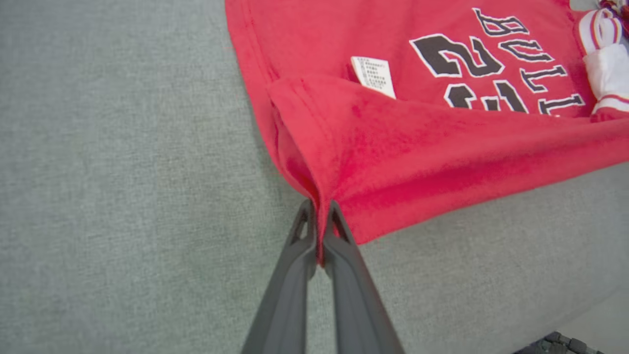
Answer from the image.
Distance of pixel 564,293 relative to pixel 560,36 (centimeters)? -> 26.3
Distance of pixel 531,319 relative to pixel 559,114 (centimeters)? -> 16.9
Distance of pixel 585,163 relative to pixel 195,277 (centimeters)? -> 28.7
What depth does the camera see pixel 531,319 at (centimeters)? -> 14.3
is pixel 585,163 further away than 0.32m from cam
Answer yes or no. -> No
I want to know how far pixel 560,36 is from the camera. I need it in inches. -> 9.3
